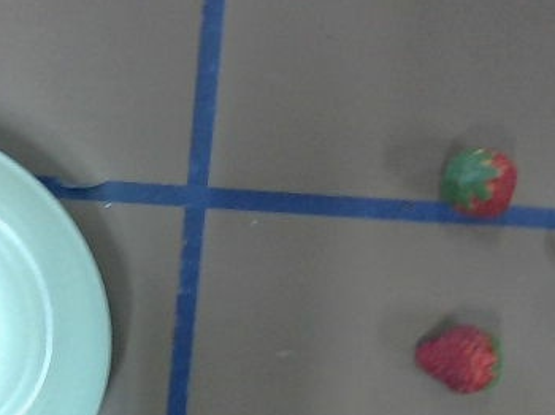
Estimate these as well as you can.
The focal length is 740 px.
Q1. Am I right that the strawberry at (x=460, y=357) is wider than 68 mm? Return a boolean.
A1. false

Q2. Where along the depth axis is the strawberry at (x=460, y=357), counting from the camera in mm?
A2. 344 mm

